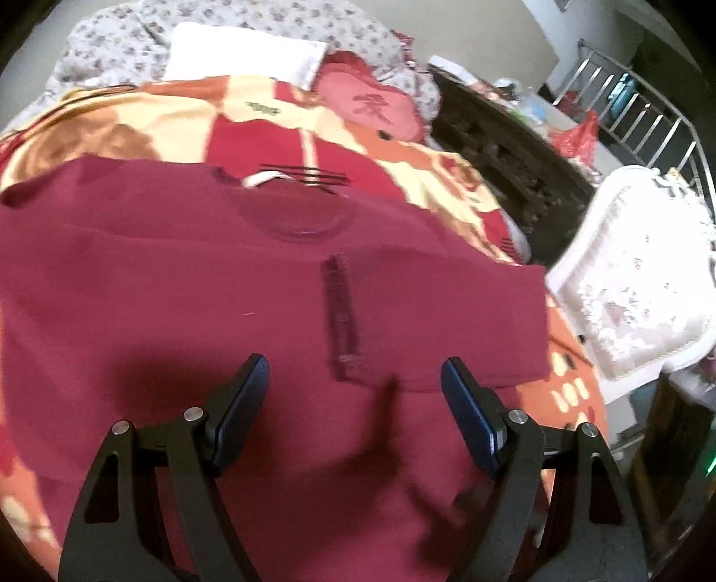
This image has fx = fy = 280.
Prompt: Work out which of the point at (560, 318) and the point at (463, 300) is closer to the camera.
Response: It's the point at (463, 300).

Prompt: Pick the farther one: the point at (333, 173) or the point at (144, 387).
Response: That's the point at (333, 173).

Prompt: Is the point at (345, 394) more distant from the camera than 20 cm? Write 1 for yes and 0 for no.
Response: 0

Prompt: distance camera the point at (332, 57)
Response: That's 58.1 cm.

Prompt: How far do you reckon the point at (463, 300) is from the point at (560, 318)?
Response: Approximately 33.0 cm.

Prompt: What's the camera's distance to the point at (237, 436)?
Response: I'd say 7.2 cm.

